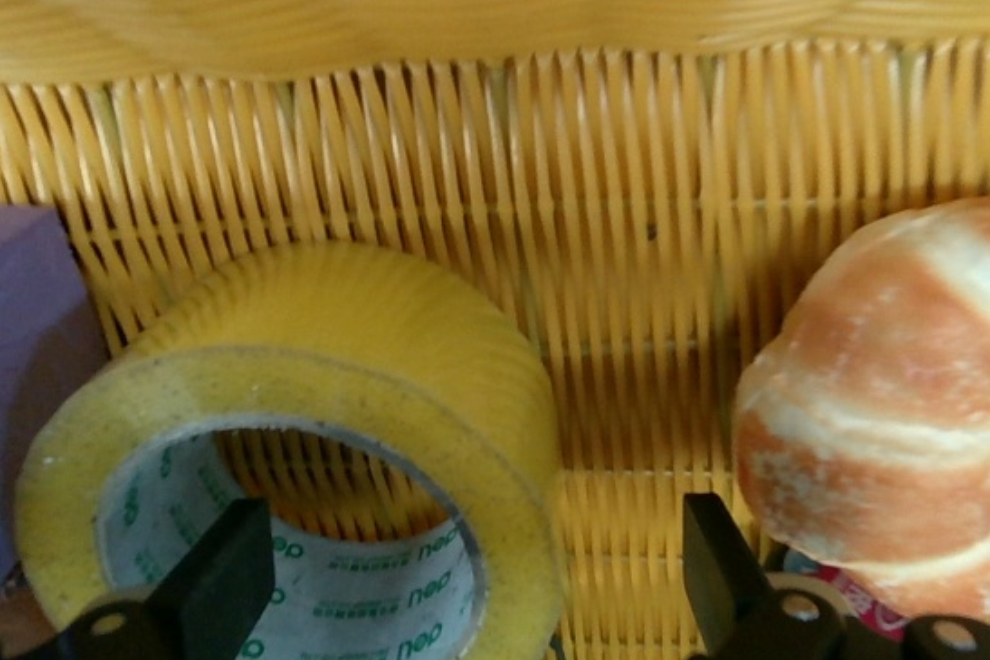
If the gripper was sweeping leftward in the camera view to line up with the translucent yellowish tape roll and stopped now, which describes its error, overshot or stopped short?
stopped short
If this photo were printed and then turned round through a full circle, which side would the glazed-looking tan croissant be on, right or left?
right
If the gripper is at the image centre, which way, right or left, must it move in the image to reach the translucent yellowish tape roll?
left
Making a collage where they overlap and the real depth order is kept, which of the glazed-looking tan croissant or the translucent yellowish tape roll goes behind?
the translucent yellowish tape roll
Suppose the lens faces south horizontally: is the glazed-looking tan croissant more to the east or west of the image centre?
west
